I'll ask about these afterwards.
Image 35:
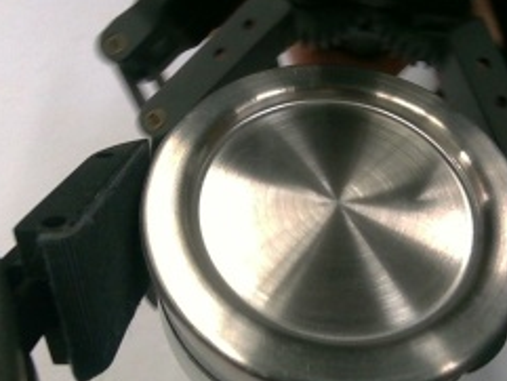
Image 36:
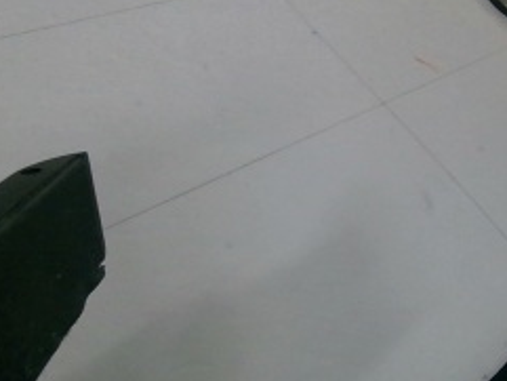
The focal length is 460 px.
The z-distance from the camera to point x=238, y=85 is 19.2 cm.
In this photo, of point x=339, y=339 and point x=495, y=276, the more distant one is point x=495, y=276.
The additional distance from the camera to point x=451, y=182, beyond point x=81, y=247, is 10.4 cm.
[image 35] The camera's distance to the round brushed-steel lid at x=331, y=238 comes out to 8.0 cm.
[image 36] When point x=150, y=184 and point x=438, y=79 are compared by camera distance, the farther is point x=438, y=79.
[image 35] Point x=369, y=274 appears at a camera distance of 7.6 cm.
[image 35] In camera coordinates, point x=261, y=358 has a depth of 6.9 cm.
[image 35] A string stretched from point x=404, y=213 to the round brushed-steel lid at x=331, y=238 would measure 1.5 cm.
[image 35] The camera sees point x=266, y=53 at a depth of 11.7 cm.
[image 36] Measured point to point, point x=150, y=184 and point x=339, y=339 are 8.2 cm apart.
